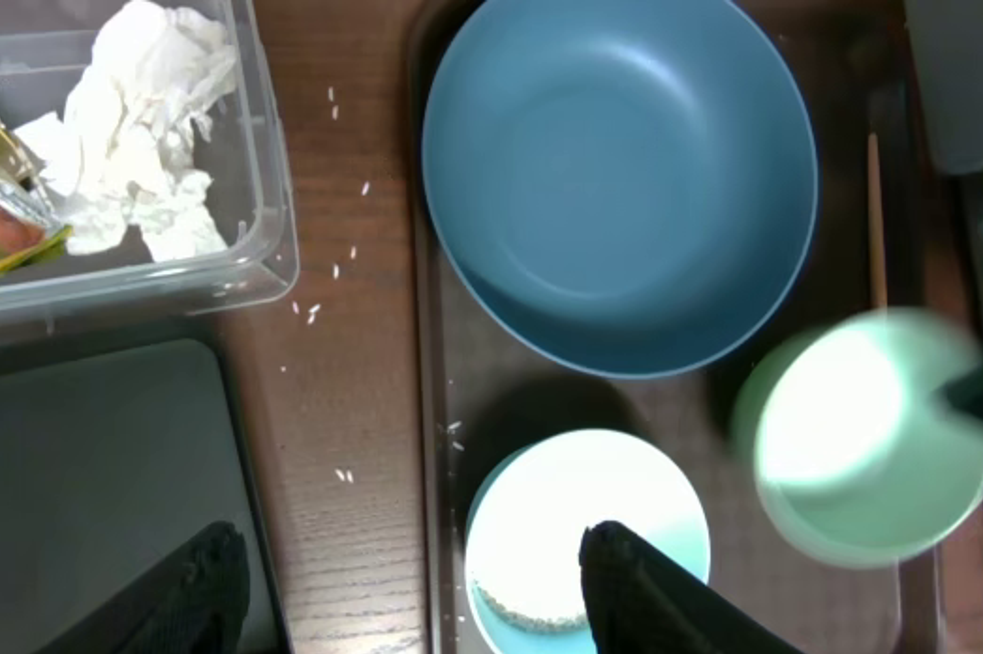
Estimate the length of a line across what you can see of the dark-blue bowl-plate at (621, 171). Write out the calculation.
Actual size ≈ 19.4 cm
Edges: (425, 188), (816, 188)
Size in the image = 816 − 425 = 391 px
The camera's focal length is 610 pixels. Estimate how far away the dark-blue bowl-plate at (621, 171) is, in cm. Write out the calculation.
Distance from the camera = focal length × actual size / size in the image = 610 × 19.4 / 391 = 30.3 cm
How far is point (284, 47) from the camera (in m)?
0.311
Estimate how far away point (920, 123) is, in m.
0.372
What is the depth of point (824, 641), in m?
0.348
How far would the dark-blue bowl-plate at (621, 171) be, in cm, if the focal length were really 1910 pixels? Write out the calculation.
Distance from the camera = focal length × actual size / size in the image = 1910 × 19.4 / 391 = 94.8 cm
